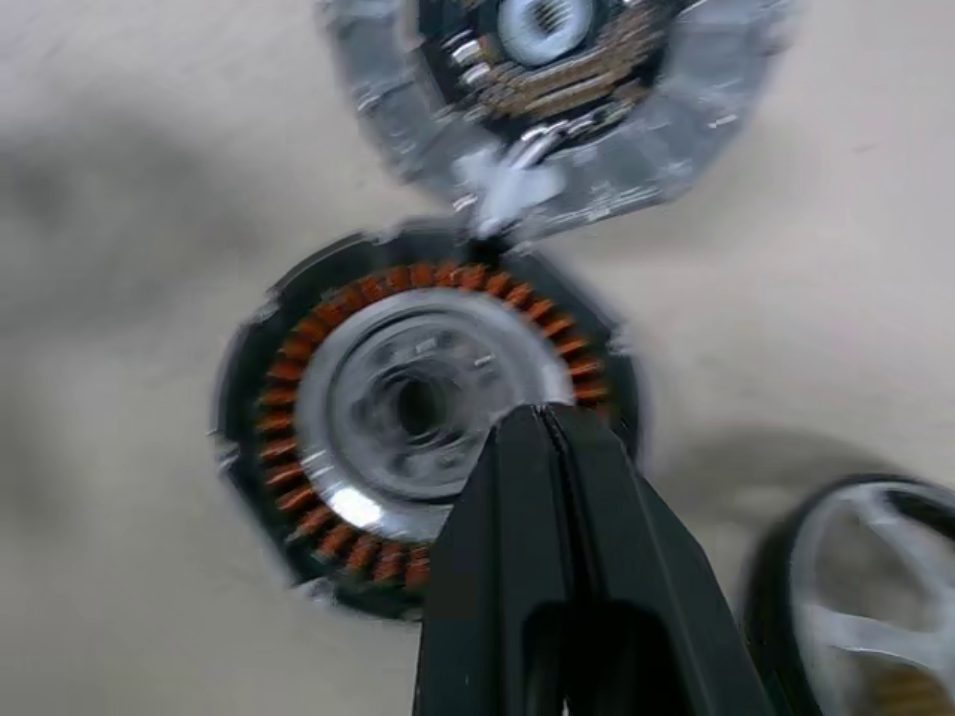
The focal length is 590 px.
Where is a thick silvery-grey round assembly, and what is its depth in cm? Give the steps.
Pixel: (658, 78)
Endpoints: (366, 117), (746, 117)
Apparent span = 746 - 366 = 380 px
Real span ≈ 8.3 cm
Distance from the camera = focal length × real span / apparent span = 590 × 8.3 / 380 = 12.9 cm
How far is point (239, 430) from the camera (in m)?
0.13
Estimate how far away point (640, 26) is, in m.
0.12
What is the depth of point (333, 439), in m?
0.13
